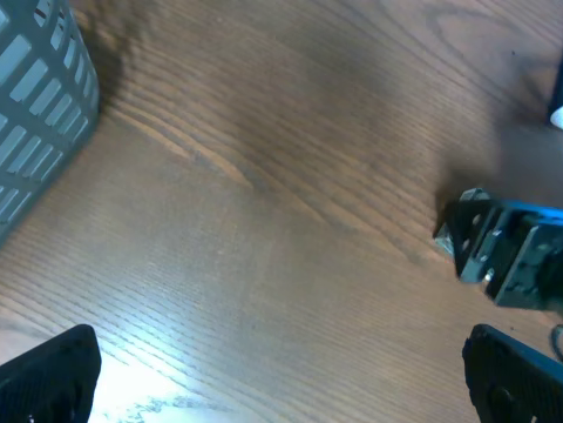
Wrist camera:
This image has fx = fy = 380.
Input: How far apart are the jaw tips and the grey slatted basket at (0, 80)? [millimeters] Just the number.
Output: 176
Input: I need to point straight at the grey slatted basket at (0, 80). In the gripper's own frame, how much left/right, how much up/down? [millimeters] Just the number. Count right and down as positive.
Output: (-127, -51)
